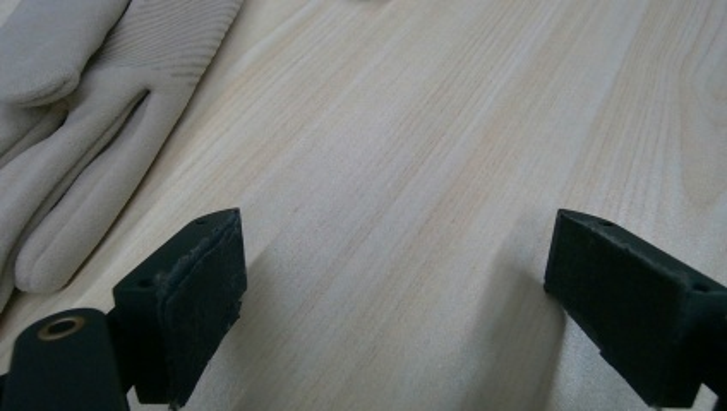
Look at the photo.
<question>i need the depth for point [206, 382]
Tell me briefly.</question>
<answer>The photo places point [206, 382] at a depth of 3.6 inches.</answer>
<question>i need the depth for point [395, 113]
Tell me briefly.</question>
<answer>The photo places point [395, 113] at a depth of 5.1 inches.</answer>
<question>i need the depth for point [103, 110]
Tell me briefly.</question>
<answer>The photo places point [103, 110] at a depth of 4.2 inches.</answer>
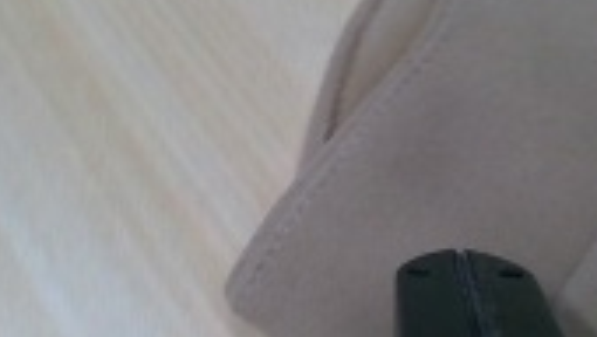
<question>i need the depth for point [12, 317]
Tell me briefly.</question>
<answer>The photo places point [12, 317] at a depth of 5.3 inches.</answer>
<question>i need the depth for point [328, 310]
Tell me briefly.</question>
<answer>The photo places point [328, 310] at a depth of 4.1 inches.</answer>
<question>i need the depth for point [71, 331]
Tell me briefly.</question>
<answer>The photo places point [71, 331] at a depth of 5.1 inches.</answer>
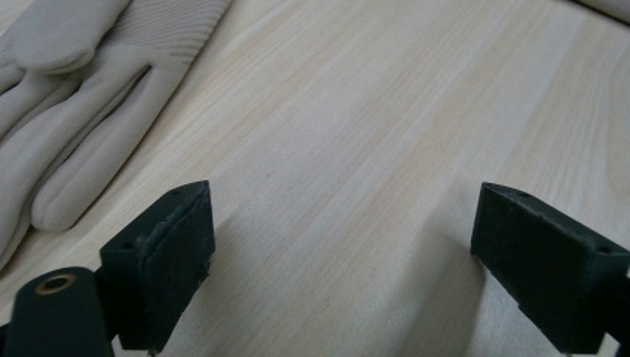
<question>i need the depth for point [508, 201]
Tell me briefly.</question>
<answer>The photo places point [508, 201] at a depth of 3.0 inches.</answer>
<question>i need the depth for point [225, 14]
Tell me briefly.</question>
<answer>The photo places point [225, 14] at a depth of 6.1 inches.</answer>
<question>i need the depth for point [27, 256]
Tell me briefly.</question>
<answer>The photo places point [27, 256] at a depth of 4.0 inches.</answer>
